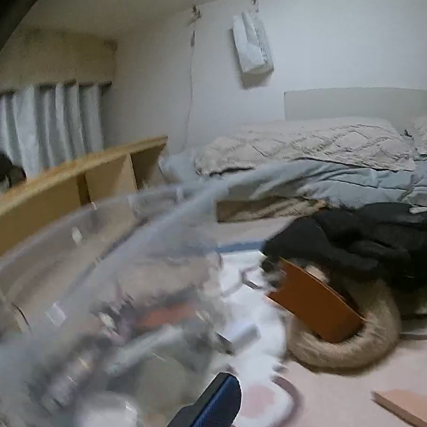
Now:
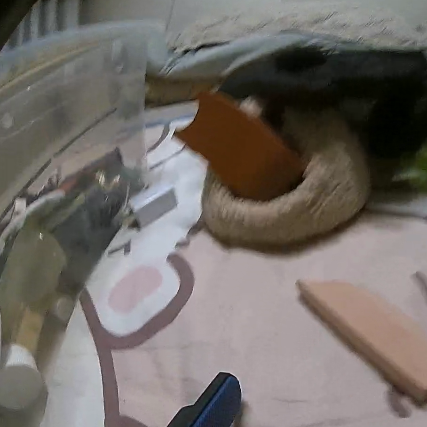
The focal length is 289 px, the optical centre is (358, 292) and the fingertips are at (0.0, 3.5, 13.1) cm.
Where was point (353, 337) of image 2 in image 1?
[409, 417]
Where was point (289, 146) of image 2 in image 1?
[352, 304]
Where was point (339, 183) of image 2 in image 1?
[387, 328]
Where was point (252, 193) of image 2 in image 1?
[331, 338]
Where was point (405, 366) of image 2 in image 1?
out of view
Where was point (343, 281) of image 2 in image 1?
[399, 389]
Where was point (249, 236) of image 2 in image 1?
[334, 365]
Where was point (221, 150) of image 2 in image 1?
[307, 310]
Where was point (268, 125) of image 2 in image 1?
[337, 292]
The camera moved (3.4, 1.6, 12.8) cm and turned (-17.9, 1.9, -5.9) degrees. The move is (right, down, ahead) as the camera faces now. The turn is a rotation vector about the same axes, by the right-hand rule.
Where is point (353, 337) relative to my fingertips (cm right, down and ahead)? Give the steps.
Same point in image 1: (409, 417)
Lens distortion: too large to triangulate
Depth by eye ≈ 14.0 cm
Right of the camera = (x - centre x) × depth / focal length = (353 - 358) × 14.0 / 289 = -0.2 cm
Down from the camera = (y - centre y) × depth / focal length = (337 - 292) × 14.0 / 289 = 2.2 cm
From the fingertips = (right, down, depth) - fingertips = (-0.2, 2.2, 14.0) - (0.0, 3.5, 13.1) = (-0.2, -1.3, 0.9) cm
Would closing now pinch that exact spot? maybe
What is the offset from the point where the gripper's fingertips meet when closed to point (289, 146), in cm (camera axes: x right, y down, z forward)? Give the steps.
Same point in image 1: (352, 304)
Lens distortion: too large to triangulate
Depth by eye ≈ 17.5 cm
Right of the camera ≈ -4.6 cm
Down from the camera ≈ -10.0 cm
From the fingertips = (right, down, depth) - fingertips = (-4.6, -10.0, 17.5) - (0.0, 3.5, 13.1) = (-4.6, -13.5, 4.4) cm
Would closing now pinch that exact spot? no
